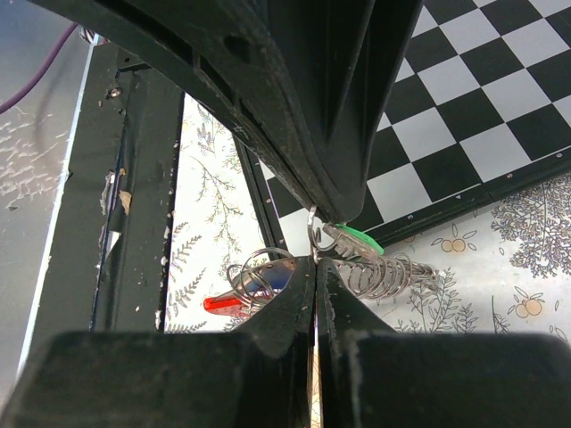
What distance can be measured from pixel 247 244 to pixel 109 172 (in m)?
0.169

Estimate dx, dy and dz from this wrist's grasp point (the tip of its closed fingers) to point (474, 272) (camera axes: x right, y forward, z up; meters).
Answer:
(0.118, 0.107, -0.020)

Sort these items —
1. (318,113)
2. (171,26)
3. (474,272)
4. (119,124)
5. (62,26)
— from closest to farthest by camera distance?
(171,26) → (318,113) → (474,272) → (119,124) → (62,26)

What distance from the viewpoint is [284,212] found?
29.5 cm

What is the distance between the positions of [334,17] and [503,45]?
258 millimetres

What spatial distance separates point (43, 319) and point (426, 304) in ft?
1.049

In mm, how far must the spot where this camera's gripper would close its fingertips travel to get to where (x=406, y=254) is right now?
147

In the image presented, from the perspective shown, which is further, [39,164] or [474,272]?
[39,164]

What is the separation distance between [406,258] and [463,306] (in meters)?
0.050

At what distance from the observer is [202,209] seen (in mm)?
344

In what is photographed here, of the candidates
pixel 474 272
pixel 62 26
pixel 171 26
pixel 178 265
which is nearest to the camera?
pixel 171 26

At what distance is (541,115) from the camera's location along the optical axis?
25.9 cm

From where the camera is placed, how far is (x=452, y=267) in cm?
26.1

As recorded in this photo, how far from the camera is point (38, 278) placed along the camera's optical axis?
0.367 meters

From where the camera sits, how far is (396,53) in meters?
0.115

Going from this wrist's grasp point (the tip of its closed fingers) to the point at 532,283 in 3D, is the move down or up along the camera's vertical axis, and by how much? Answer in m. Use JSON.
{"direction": "down", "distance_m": 0.026}

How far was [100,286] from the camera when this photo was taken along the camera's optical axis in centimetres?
34.4

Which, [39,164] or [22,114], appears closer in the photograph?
[39,164]

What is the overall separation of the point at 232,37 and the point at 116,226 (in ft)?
1.073

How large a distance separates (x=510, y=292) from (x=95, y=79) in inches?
18.02

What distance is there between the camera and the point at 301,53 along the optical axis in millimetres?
94

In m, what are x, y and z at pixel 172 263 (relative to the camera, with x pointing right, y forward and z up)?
(-0.094, 0.333, -0.042)

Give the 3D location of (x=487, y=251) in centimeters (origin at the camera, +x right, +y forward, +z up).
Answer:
(14.2, 25.8, -2.6)

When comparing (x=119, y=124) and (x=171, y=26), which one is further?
(x=119, y=124)

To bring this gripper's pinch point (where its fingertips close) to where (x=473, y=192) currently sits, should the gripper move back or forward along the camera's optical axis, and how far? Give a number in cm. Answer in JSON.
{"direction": "forward", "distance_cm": 10.7}

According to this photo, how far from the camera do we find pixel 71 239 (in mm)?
371

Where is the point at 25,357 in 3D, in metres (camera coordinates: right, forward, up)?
(-0.218, 0.341, -0.121)
